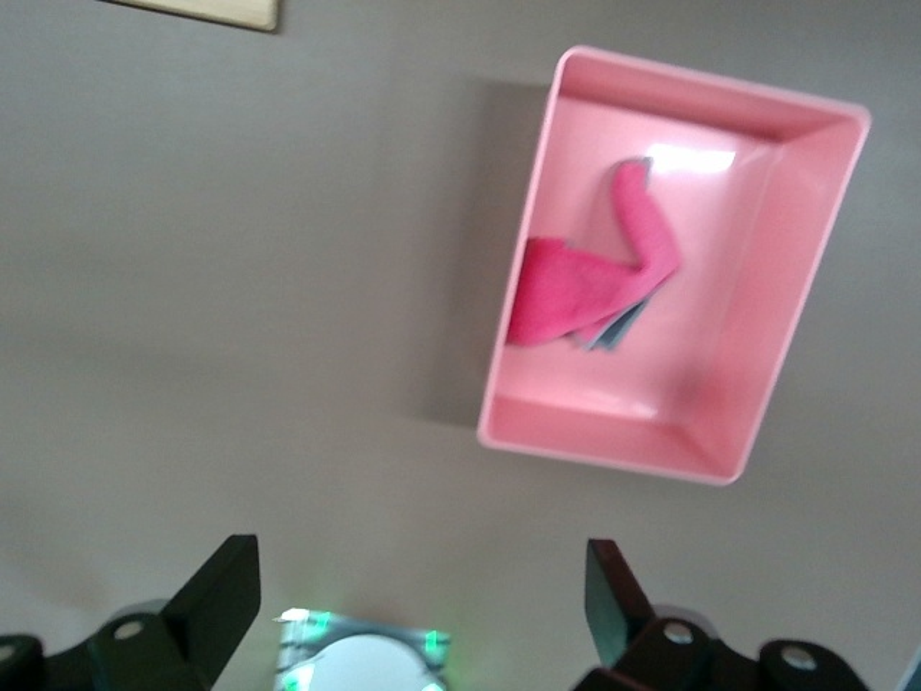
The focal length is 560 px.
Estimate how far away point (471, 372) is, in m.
0.576
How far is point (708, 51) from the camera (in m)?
0.491
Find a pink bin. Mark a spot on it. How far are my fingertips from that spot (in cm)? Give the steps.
Where the fingertips would meet: pixel (427, 550), depth ≈ 16.4 cm
Pink bin: pixel (753, 159), depth ≈ 51.7 cm
Forward = object depth − fingertip depth = 51.7 − 16.4 = 35.3 cm
Right of the fingertips ≈ 28.2 cm
Down from the fingertips ≈ -23.7 cm
Distance = √(forward² + right² + down²) = √(35.3² + 28.2² + (-23.7)²) = 51.0 cm
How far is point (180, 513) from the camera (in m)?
0.620
